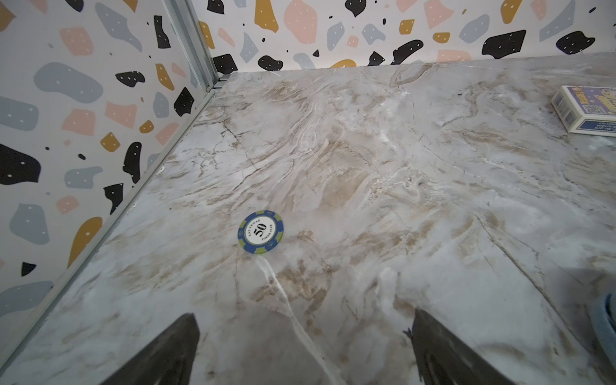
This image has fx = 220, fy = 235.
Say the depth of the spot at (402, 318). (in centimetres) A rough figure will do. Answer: approx. 13 cm
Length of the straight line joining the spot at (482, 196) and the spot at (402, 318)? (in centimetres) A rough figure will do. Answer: approx. 12 cm
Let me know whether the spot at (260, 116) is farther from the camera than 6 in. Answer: yes
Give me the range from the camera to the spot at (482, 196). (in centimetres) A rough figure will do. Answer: approx. 18 cm
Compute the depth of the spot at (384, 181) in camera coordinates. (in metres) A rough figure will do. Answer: approx. 0.21 m
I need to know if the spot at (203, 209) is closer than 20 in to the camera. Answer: yes
